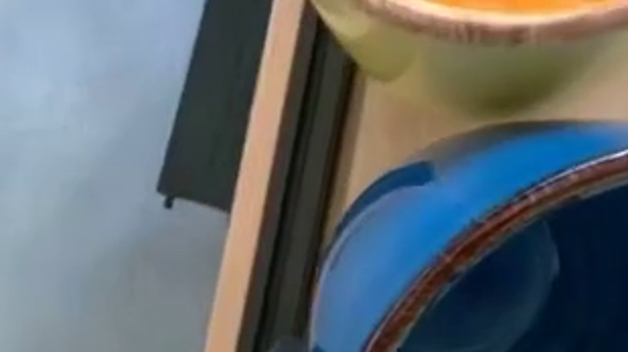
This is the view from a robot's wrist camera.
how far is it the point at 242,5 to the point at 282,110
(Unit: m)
0.470 meters.
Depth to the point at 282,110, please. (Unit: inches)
9.2 inches.
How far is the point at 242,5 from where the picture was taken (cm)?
67.6 centimeters.
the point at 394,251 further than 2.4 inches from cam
Yes.
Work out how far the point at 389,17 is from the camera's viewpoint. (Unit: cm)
10.1 centimeters.
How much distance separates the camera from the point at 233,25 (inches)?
26.5 inches.
